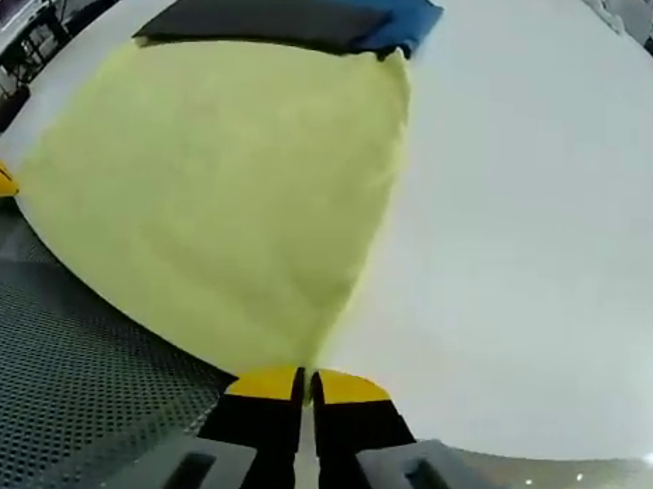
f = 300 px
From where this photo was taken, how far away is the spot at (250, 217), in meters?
It's roughly 0.150 meters from the lens.
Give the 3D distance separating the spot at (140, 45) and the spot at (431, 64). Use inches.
Looks like 12.8 inches.
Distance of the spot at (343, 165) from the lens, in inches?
Roughly 6.2 inches from the viewpoint.
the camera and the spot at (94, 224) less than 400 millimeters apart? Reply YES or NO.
YES
